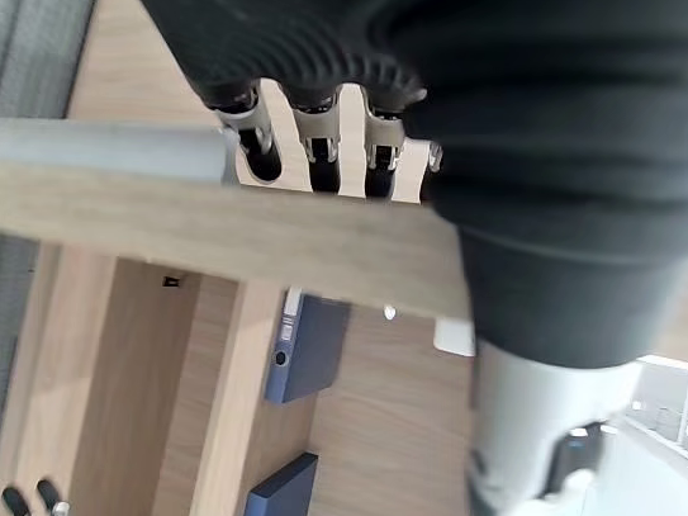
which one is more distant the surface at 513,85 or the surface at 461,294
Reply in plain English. Probably the surface at 461,294.
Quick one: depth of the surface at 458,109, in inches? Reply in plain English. 2.6 in, roughly.
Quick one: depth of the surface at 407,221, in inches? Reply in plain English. That's 3.9 in.
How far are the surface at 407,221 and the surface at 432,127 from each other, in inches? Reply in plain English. About 1.3 in, straight-line.
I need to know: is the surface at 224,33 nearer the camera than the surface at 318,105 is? yep
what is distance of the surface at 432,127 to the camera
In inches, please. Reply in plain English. About 2.8 in.
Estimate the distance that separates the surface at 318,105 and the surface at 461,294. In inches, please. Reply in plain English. It's about 2.6 in.
